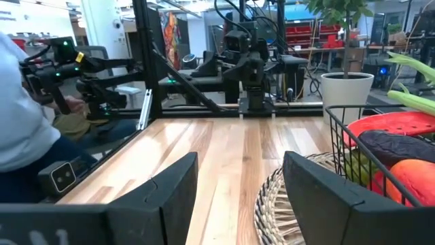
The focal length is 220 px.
The eggplant at (393, 147) — depth?
(1) 27.8 cm
(2) 50.9 cm
1
The eggplant at (393, 147) — left of the gripper or not?
(1) Yes
(2) No
2
